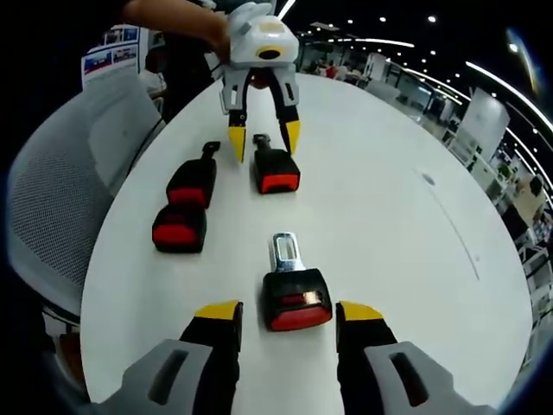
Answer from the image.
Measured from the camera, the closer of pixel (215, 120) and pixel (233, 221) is pixel (233, 221).
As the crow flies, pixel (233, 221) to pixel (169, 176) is 13.4cm.
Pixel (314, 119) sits 42.3cm from the camera.
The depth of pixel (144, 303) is 12.1cm.
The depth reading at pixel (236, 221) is 19.4cm.
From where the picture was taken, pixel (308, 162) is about 28.3cm away.
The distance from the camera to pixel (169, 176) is 22.9cm.
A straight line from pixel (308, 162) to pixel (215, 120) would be 25.3cm long.
